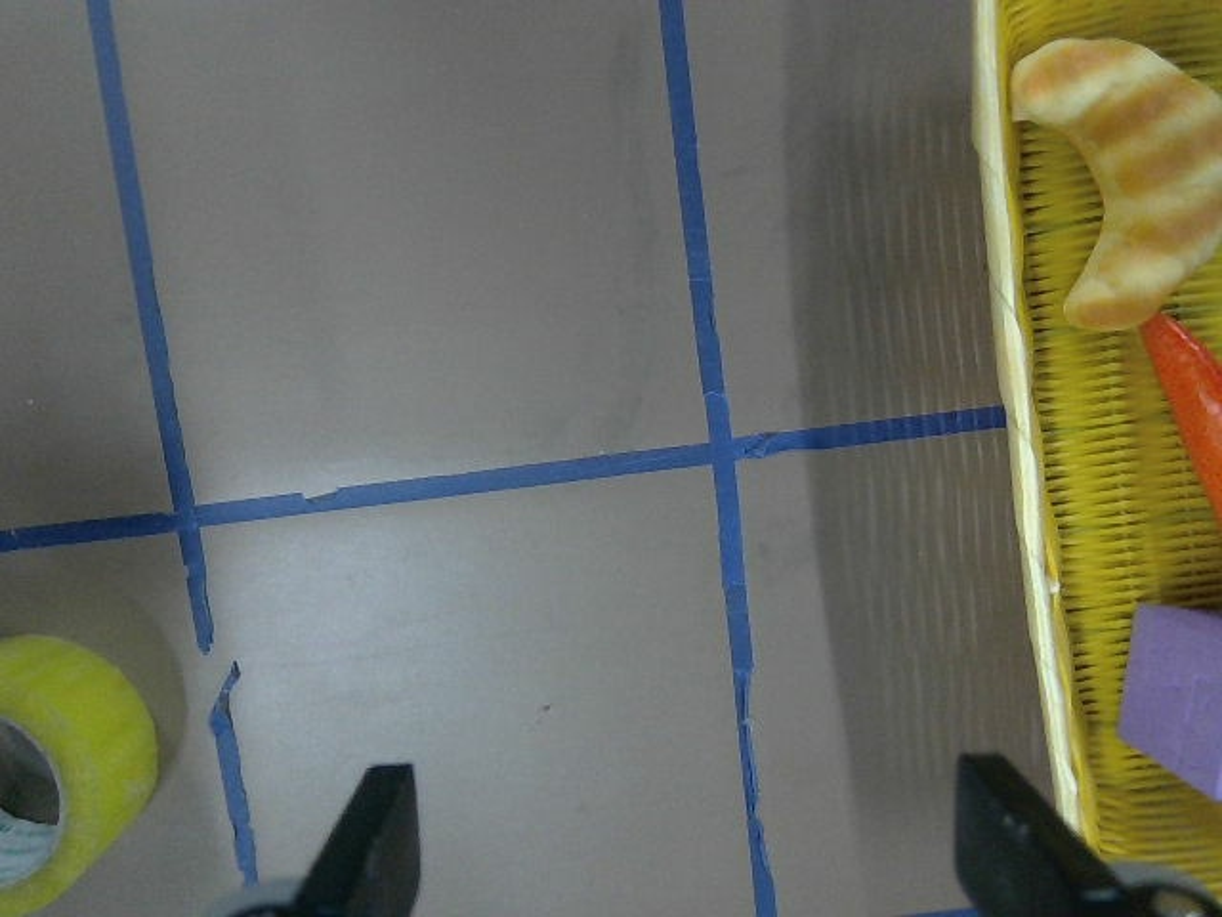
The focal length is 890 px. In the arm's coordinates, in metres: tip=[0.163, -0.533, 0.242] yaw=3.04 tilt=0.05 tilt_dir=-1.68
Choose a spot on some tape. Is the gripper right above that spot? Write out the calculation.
Tape: pixel (67, 763)
Where the gripper would land: (646, 561)
Gap right in the picture ≈ -0.239 m
Gap up in the picture ≈ -0.073 m
Picture right, in the arm's axes = (cos(yaw), sin(yaw)) = (cos(3.04), sin(3.04)) = (-0.995, 0.101)
Picture up, in the arm's axes = (-sin(yaw), cos(yaw)) = (-0.101, -0.995)
Move = gap right * picture right + gap up * picture up = -0.239 * (-0.995, 0.101) + (-0.073) * (-0.101, -0.995) = (0.245, 0.048) m
Goal = tip + move = (0.163, -0.533) + (0.245, 0.048) = (0.408, -0.485) m
Distance to move = sqrt(0.245^2 + 0.048^2) = 0.250 m
Lined up (within 0.02 m)? 0.250 >= 0.02, so no
